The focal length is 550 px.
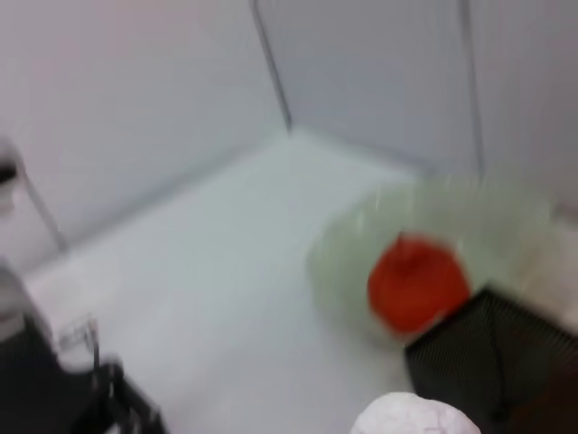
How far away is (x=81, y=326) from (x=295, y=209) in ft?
0.97

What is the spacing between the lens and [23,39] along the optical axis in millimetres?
718

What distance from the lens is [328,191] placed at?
2.428 ft

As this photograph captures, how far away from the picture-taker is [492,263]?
508mm

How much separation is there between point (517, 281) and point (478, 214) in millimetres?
84

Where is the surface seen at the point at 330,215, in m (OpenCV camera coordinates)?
(0.044, -0.003, 0.685)

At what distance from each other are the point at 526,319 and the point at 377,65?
0.43 m

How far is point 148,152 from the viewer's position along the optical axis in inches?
33.41

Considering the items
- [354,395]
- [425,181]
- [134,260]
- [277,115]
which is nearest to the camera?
[354,395]

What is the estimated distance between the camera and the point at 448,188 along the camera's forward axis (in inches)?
21.96

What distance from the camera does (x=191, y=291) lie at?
63.5cm

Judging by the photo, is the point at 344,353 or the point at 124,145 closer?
the point at 344,353

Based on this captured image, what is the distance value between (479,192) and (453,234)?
0.160 ft

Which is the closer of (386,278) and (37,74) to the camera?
(386,278)

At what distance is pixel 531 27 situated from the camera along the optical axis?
18.80 inches

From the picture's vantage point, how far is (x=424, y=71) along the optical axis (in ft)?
2.00

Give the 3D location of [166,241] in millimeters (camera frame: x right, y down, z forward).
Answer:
(-177, 33, 757)

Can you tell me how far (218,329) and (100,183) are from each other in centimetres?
37.9

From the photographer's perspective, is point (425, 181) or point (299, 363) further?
point (425, 181)

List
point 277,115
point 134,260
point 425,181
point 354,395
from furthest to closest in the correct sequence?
point 277,115 > point 134,260 > point 425,181 > point 354,395

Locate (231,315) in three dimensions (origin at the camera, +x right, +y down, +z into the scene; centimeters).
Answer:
(-6.7, 10.2, 57.7)

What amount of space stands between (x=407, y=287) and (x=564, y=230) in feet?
0.63

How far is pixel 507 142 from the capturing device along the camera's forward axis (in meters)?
0.56
